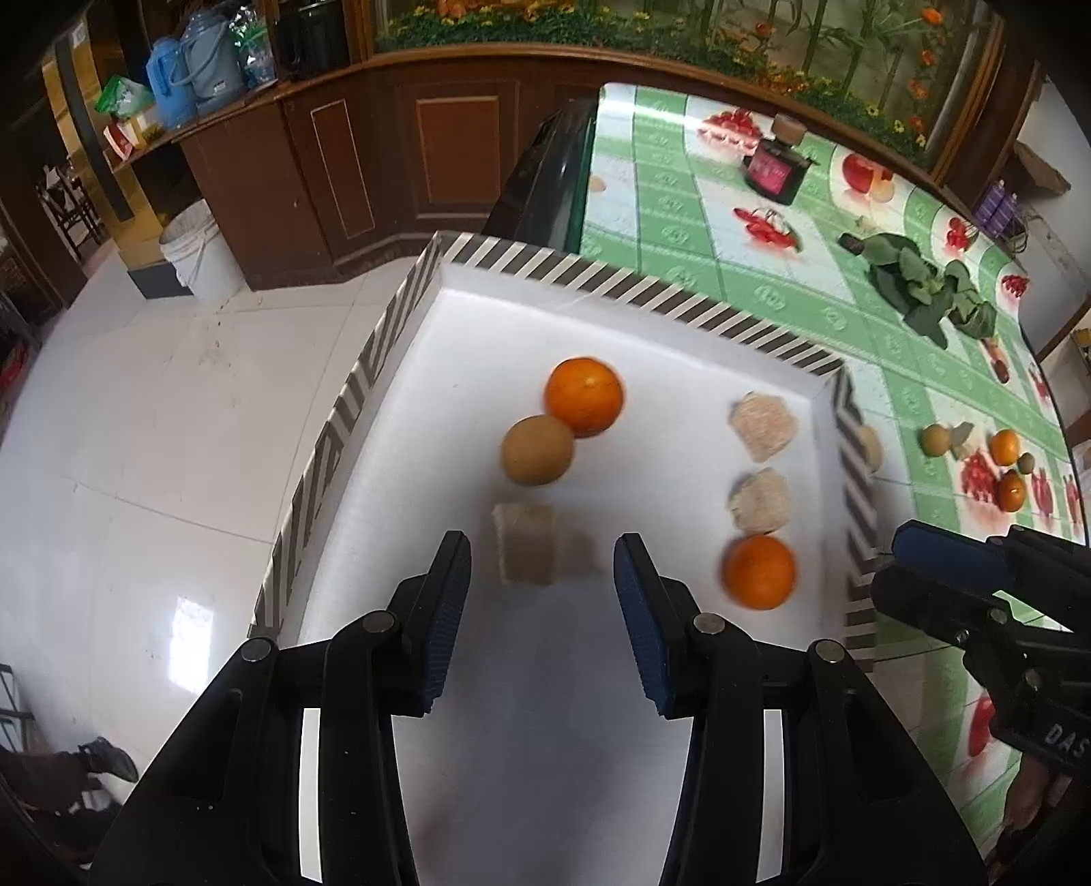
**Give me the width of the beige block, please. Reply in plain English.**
1.9 cm, roughly.

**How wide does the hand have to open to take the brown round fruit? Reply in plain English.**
Close to 2.8 cm.

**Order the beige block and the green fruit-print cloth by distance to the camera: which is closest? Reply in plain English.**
The beige block, I think.

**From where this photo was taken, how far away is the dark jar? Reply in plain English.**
About 29.4 cm from the camera.

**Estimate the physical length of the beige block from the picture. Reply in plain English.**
I'd put the beige block at 2.7 cm.

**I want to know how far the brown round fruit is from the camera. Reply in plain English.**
15.2 cm or so.

